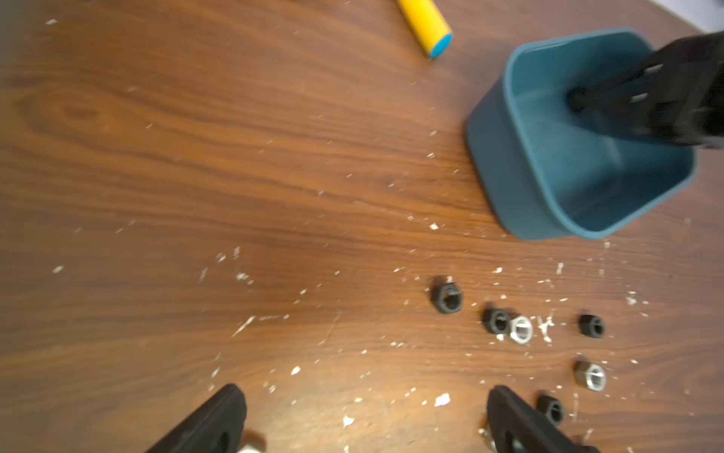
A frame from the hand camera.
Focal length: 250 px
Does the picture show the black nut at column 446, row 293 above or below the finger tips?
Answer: above
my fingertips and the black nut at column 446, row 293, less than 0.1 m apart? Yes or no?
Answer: no
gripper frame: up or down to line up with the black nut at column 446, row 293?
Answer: down
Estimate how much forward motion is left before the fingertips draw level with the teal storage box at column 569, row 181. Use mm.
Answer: 240 mm
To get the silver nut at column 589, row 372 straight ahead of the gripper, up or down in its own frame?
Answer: down
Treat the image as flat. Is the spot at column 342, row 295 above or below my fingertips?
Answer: above
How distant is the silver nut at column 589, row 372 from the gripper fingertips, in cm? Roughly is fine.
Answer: 28 cm
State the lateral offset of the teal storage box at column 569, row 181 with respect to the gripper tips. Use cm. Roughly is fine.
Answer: right 25 cm
